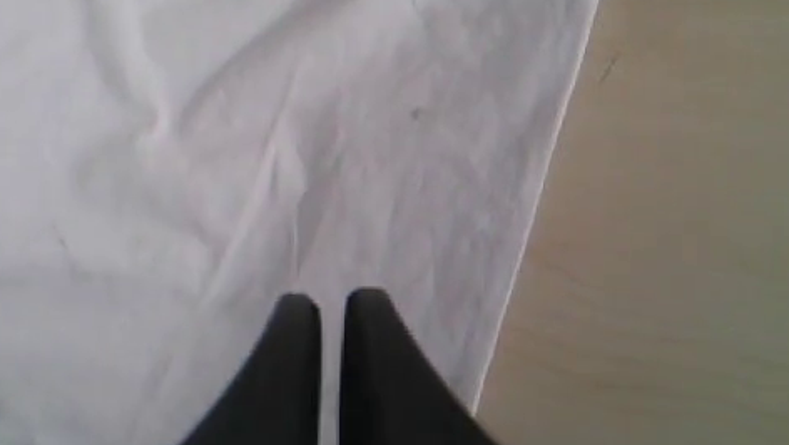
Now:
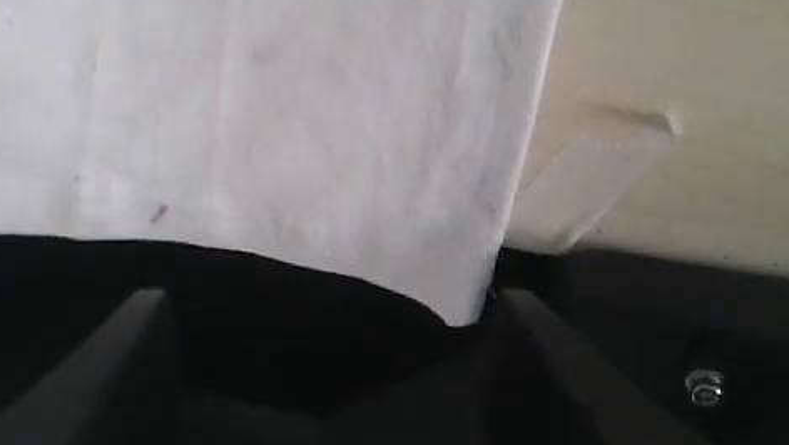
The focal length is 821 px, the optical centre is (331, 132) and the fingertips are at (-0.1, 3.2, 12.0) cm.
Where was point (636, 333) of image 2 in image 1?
out of view
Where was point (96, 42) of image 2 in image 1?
[172, 355]
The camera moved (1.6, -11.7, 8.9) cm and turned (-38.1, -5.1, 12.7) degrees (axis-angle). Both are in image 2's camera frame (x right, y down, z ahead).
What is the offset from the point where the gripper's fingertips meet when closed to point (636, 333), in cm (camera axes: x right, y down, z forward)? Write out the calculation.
Same point in image 1: out of view, so can't triangulate
Depth ≈ 20.7 cm
Right of the camera = (x − centre x) × depth / focal length = (636 − 331) × 20.7 / 821 = 7.7 cm
Down from the camera = (y − centre y) × depth / focal length = (333 − 132) × 20.7 / 821 = 5.1 cm
From the fingertips = (right, down, depth) − fingertips = (7.7, 5.1, 20.7) − (-0.1, 3.2, 12.0) = (7.8, 1.9, 8.7) cm
Between the fingers? no
